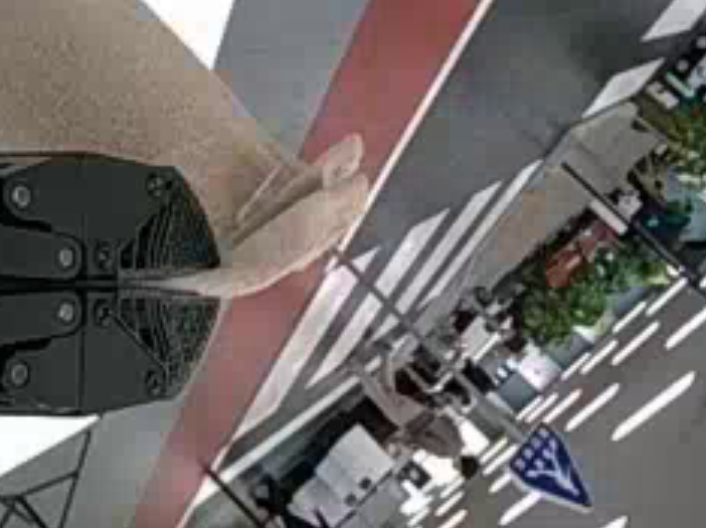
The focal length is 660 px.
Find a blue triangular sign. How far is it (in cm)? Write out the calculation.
Pixel: (547, 472)
Edge pixels: (521, 447), (588, 492)
Apparent span = sqrt((588 - 521)**2 + (492 - 447)**2) = 81 px
Physical span ~ 43.3 cm
Depth = focal length * physical span / apparent span = 660 * 43.3 / 81 = 352.8 cm
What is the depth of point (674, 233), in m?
6.586
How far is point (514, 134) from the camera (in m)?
5.171
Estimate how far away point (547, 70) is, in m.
4.609
